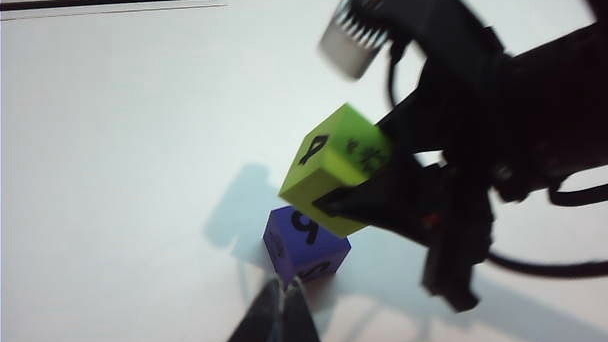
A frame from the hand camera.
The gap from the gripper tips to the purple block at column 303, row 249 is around 26.3 cm.
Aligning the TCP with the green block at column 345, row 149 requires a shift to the right.
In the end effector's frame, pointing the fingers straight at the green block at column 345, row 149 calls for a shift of 1.8 cm right and 6.6 cm down.
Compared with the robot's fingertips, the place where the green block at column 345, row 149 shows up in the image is higher.
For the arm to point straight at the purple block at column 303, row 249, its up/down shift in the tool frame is 18.0 cm down.
